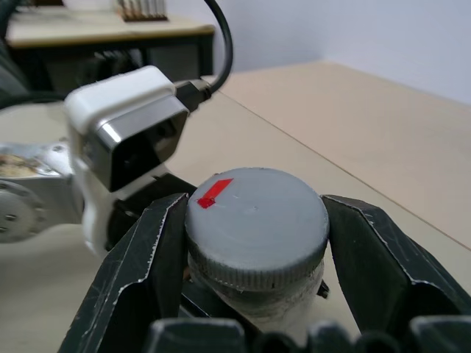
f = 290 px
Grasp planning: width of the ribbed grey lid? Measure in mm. 44
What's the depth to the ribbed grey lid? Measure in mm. 90
